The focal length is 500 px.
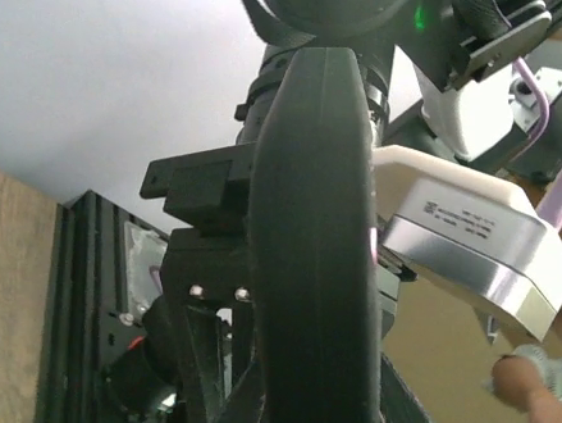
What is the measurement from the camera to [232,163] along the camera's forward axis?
0.504 ft

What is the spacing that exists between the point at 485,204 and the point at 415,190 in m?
0.020

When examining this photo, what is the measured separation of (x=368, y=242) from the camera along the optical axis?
0.173ft

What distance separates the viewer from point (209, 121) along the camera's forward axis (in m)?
0.725

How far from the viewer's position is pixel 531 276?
0.393 ft

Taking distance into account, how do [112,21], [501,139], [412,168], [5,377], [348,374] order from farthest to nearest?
[112,21]
[5,377]
[501,139]
[412,168]
[348,374]

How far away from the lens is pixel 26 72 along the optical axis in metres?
0.614

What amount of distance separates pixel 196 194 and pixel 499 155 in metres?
0.335

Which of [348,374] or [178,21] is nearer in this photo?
[348,374]

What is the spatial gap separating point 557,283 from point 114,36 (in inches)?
23.81

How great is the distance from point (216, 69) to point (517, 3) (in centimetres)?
51.8

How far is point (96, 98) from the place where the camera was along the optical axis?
0.657 meters

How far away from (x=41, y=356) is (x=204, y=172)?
0.412 meters

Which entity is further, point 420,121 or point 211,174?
point 420,121

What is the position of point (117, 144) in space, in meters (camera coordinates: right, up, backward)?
(-0.225, 0.093, -0.705)

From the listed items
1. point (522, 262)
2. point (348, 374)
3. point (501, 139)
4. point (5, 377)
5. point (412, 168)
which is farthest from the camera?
point (5, 377)

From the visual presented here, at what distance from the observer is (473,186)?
0.132 meters

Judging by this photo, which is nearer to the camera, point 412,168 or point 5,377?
point 412,168

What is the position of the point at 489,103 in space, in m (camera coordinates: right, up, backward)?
(0.153, 0.079, -0.354)

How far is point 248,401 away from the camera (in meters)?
0.072

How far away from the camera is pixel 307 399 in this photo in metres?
0.056

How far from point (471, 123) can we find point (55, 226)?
1.640ft

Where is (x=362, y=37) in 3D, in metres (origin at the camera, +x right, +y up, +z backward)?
(0.033, 0.070, -0.200)
